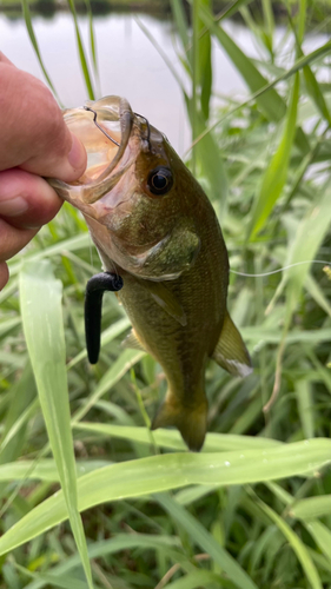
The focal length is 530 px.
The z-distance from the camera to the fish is 8 in.
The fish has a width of 2 in.
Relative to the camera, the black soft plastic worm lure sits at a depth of 8 in.
